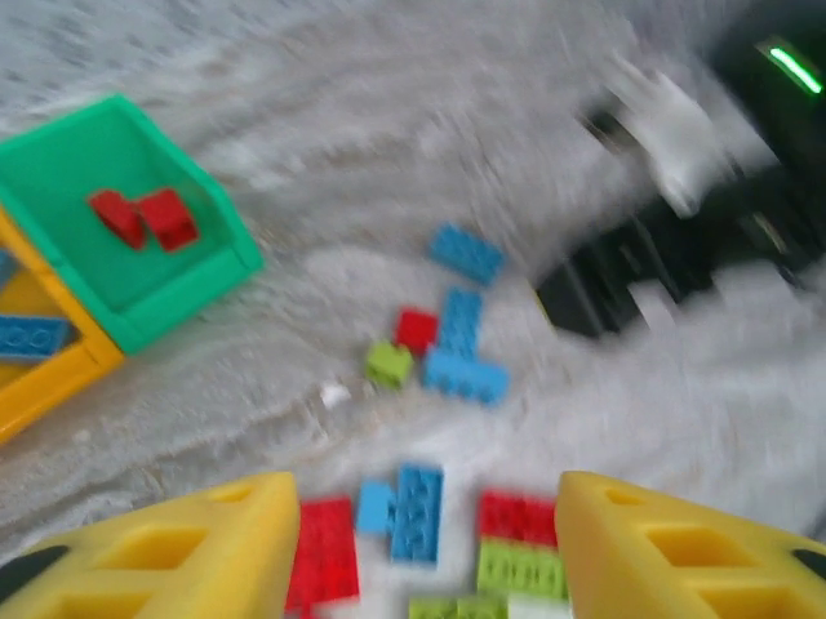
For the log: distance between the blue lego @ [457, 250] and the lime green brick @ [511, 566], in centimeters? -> 25.0 centimeters
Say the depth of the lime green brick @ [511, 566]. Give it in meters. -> 0.342 meters
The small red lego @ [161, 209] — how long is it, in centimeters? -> 4.7 centimeters
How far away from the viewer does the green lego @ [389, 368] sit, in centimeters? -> 37.4 centimeters
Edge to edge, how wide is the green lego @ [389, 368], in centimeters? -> 3.2 centimeters
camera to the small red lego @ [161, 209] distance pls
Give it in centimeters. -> 41.2 centimeters
